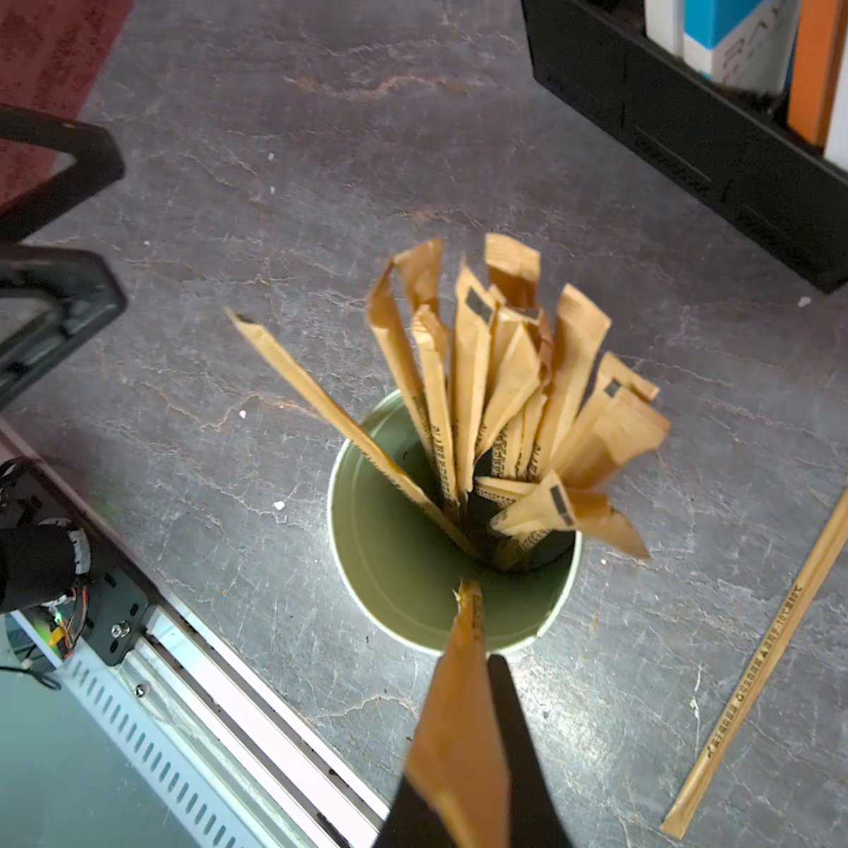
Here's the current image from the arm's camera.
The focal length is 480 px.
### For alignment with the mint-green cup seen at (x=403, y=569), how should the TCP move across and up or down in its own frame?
1.5 in left, 3.1 in down

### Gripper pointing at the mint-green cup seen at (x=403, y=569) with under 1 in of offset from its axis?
no

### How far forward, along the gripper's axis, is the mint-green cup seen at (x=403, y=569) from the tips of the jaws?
4.5 in

